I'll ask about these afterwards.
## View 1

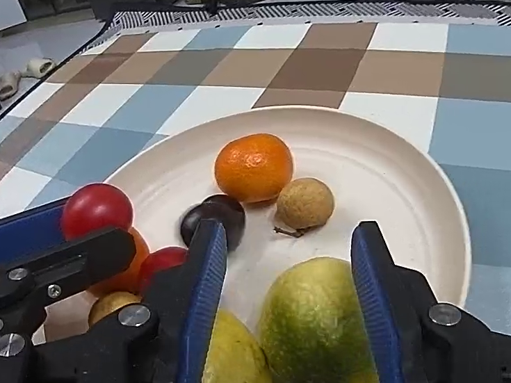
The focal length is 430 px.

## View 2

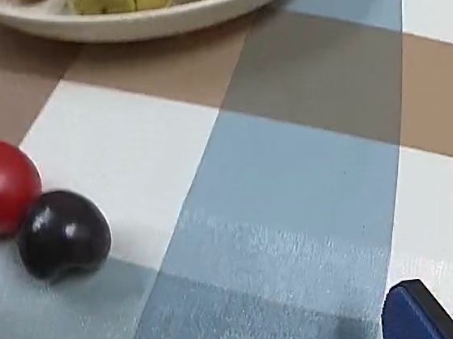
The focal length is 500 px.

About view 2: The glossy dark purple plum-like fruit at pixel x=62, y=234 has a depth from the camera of 14 cm.
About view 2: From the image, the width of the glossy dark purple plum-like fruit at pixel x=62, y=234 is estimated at 3 cm.
